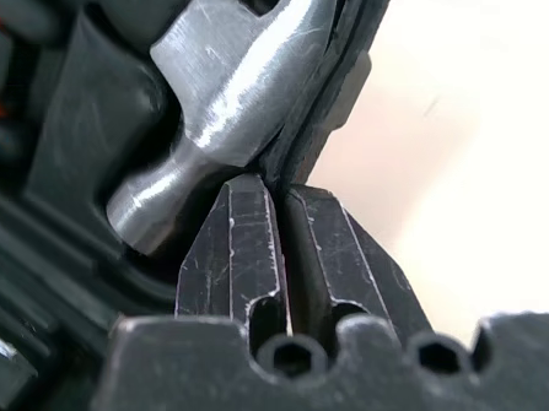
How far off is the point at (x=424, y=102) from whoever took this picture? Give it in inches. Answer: 7.9 inches
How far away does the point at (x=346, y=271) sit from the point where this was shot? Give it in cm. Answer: 6.3 centimetres
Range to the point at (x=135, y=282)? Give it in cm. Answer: 10.3 centimetres
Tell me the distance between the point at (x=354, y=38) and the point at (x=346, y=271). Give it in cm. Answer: 4.0 centimetres
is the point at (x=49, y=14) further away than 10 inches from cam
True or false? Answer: False
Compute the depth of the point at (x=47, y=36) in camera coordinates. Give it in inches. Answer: 4.4 inches
